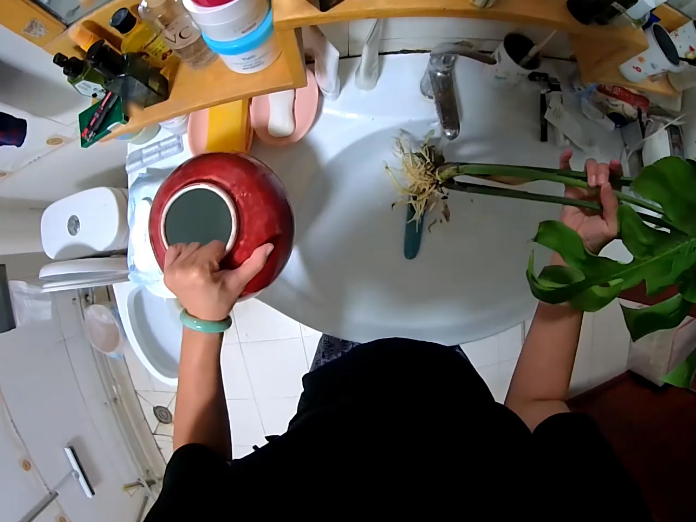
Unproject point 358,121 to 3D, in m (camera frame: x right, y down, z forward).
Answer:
(0.018, -0.235, 0.532)

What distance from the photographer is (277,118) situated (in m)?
0.50

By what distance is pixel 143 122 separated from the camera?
360 mm

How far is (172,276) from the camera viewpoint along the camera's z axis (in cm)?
34.1

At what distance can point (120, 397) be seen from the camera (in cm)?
132.6

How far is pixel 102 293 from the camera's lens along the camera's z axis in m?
1.48

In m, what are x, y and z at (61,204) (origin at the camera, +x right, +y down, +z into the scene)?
(-0.815, -0.146, 0.676)

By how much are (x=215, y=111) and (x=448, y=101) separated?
1.248 feet

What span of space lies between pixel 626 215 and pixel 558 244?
0.10m

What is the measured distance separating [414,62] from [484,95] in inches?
5.72

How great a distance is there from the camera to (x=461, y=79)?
523mm

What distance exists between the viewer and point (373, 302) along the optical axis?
58.9 cm

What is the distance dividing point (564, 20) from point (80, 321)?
5.986 feet

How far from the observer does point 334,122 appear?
53.2 cm

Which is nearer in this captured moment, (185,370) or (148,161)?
(185,370)

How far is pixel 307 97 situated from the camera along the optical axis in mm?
498

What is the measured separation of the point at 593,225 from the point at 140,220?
2.236 feet

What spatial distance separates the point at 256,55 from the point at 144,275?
41.2cm

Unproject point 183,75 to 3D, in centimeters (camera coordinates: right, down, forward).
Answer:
(-21.9, -24.0, 34.9)
